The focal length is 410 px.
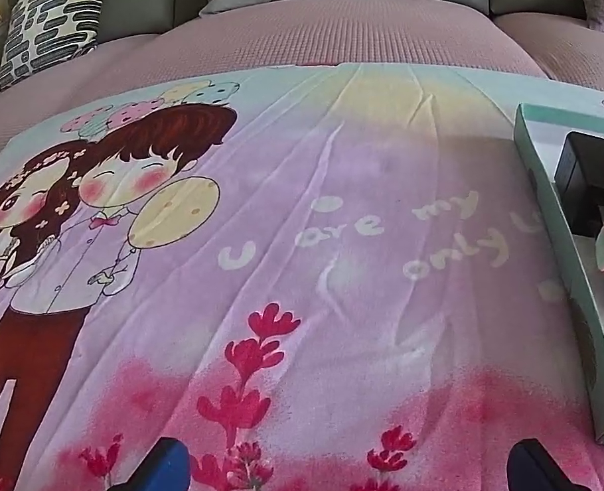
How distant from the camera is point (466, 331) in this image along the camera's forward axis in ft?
0.541

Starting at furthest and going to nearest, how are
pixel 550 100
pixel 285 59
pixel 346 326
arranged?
pixel 285 59
pixel 550 100
pixel 346 326

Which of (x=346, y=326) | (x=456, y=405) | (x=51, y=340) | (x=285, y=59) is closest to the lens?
(x=456, y=405)

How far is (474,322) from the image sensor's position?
168 mm

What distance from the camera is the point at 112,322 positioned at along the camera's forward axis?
0.198 m

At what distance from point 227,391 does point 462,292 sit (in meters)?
0.116

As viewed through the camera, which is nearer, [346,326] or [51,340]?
[346,326]

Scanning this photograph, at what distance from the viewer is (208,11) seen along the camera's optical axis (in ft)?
2.546

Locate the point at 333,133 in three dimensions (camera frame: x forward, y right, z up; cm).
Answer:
(29.4, 2.1, 8.4)

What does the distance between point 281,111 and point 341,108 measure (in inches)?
1.93

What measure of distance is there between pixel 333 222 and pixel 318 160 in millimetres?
63

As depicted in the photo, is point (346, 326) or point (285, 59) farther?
point (285, 59)

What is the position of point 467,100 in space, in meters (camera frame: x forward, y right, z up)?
(0.315, 0.135, 0.130)

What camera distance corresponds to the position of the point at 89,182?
0.304 m

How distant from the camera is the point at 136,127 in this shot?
35.8 cm

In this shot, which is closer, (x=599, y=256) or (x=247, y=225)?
(x=599, y=256)

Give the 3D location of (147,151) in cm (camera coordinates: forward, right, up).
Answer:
(31.7, -12.8, 8.2)

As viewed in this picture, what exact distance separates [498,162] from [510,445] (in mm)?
192

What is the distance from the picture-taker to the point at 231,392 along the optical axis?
0.159 m

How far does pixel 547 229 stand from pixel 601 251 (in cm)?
5.1

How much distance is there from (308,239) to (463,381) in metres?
0.110

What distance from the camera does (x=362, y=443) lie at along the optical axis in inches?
5.33

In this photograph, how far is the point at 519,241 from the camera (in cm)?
19.9
